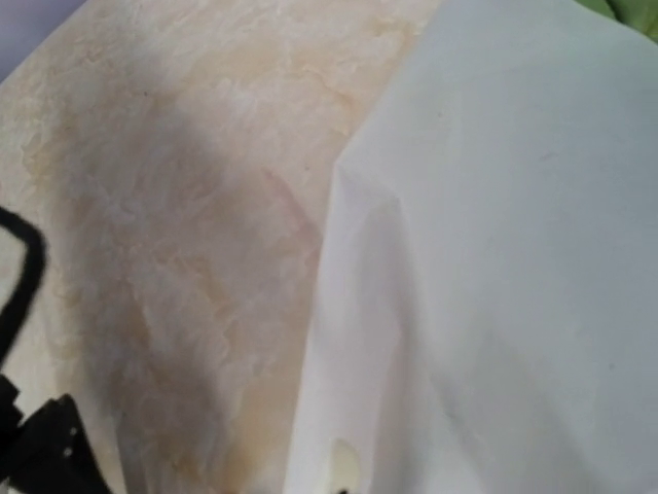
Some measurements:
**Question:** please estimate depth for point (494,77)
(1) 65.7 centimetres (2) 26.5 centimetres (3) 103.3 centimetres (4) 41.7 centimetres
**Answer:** 2

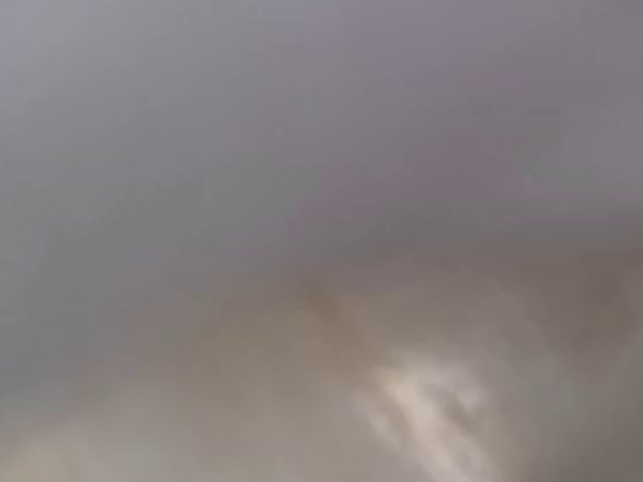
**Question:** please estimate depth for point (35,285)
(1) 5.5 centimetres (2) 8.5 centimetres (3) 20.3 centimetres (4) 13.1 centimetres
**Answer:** 4

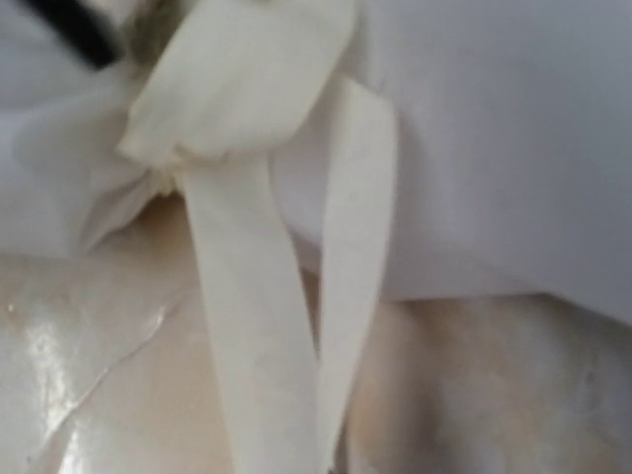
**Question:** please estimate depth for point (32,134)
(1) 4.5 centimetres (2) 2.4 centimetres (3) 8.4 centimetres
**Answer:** 3

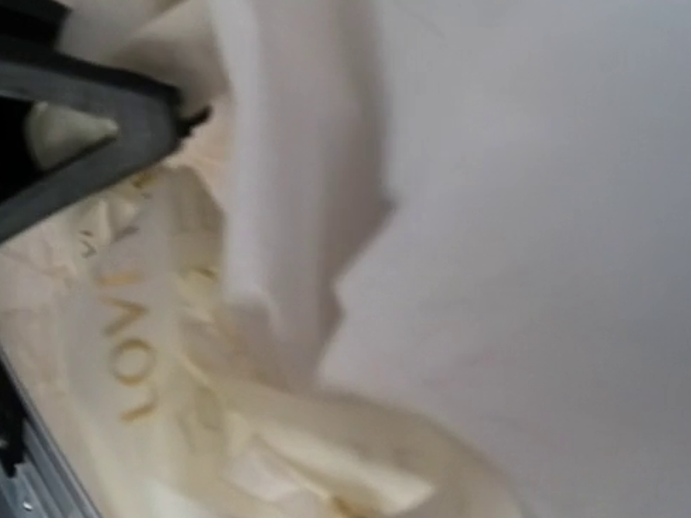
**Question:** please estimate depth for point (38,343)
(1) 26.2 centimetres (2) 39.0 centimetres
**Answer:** 2

